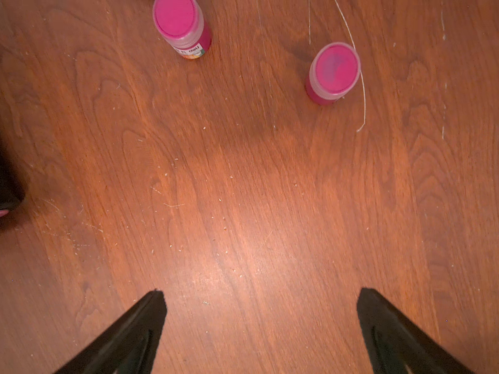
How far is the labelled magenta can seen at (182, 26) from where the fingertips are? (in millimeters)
175

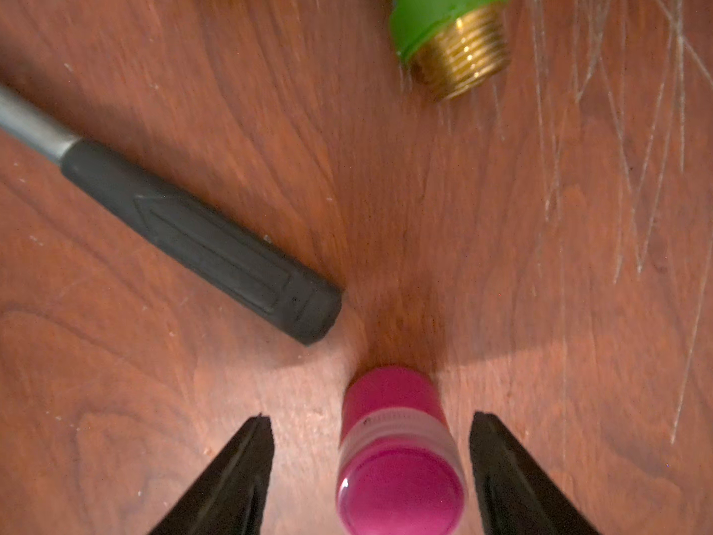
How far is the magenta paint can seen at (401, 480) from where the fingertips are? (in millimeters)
16

